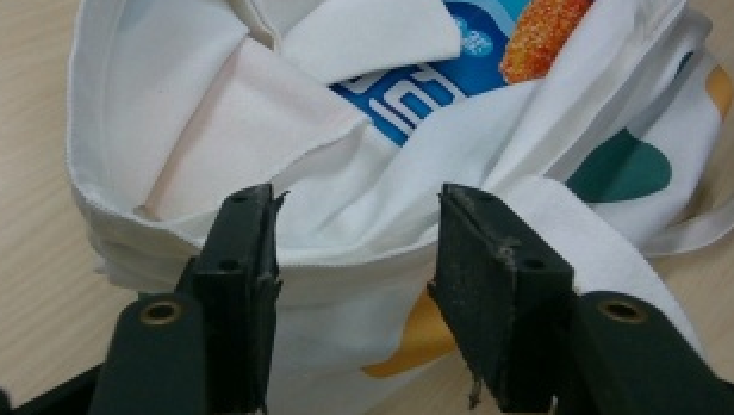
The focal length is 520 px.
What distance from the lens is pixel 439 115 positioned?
0.643 ft

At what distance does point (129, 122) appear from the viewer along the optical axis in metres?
0.174

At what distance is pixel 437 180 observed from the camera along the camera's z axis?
17.9cm

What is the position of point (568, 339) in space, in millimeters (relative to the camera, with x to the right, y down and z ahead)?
(27, 18, 74)

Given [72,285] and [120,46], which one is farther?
[72,285]

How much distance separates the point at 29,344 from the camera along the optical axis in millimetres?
216

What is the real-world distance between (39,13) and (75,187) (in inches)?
13.50

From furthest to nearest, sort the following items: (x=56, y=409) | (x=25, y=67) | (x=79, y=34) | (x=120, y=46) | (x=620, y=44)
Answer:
(x=25, y=67) > (x=620, y=44) > (x=120, y=46) > (x=79, y=34) > (x=56, y=409)

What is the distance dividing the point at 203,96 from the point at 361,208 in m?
0.080

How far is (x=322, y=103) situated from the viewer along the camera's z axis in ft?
0.666

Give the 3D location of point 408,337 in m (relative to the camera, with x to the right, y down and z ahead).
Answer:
(0.013, 0.041, 0.165)

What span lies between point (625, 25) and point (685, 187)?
0.078 metres

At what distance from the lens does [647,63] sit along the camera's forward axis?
231 mm

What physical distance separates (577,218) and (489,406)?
4.91 inches

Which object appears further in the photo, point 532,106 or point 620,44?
point 620,44

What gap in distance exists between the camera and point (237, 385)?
7.6 cm

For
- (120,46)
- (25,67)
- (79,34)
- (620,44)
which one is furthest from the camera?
(25,67)

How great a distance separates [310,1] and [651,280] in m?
0.208

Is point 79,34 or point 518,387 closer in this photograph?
point 518,387

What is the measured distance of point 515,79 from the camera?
241 mm

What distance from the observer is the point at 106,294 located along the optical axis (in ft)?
0.771

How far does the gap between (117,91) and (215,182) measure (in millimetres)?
46

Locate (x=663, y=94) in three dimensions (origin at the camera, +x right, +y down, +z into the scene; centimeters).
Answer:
(13.9, -5.4, 25.5)
